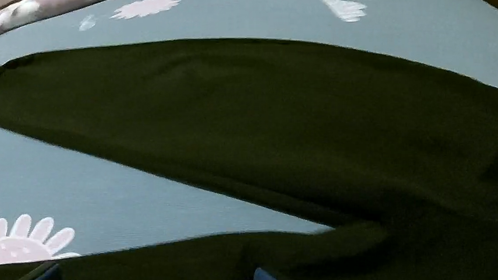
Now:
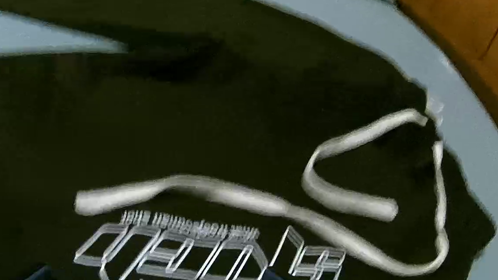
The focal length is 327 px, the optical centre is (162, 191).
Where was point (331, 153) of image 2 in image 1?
out of view
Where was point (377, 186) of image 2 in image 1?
out of view
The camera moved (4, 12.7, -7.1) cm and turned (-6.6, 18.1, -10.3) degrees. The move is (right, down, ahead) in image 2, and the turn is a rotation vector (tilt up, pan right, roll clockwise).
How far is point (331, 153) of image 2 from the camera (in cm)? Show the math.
Same point in image 1: out of view, so can't triangulate
Depth by eye ≈ 22.0 cm
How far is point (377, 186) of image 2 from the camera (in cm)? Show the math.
Same point in image 1: out of view, so can't triangulate
Depth by eye ≈ 20.3 cm
